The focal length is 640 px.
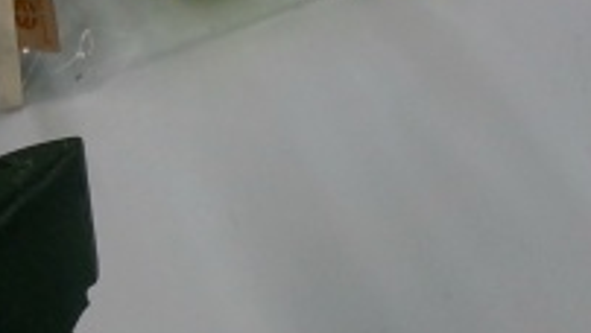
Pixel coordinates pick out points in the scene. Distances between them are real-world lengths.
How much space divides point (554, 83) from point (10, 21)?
9.46 inches

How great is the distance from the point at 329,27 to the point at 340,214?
9.6 centimetres

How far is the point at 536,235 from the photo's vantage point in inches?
10.25

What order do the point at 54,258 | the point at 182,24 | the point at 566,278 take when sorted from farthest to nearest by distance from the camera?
the point at 182,24, the point at 566,278, the point at 54,258

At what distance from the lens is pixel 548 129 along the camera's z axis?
0.281m

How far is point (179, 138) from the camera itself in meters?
0.279

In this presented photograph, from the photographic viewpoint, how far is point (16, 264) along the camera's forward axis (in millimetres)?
73

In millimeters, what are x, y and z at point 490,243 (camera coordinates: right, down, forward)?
(81, 32, 259)

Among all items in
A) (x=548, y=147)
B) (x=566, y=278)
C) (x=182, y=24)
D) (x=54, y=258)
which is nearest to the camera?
(x=54, y=258)

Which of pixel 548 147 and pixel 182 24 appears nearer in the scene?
pixel 548 147

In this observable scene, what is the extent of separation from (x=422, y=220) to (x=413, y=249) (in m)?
0.013

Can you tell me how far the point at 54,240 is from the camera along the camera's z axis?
0.263 feet

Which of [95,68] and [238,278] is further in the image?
[95,68]

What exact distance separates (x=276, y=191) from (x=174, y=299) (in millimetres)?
58

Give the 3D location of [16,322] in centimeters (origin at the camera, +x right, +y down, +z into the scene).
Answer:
(-3.0, 1.7, 7.3)

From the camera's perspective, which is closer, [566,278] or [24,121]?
[566,278]

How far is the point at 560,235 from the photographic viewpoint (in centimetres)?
26.0

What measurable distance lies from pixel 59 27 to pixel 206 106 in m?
0.068

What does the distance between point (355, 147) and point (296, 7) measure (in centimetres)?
8.1

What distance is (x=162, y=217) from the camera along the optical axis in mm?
265

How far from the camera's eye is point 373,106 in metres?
0.286

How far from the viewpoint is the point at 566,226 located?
0.262m

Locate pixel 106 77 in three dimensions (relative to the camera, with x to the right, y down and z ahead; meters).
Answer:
(-0.084, -0.041, 0.292)
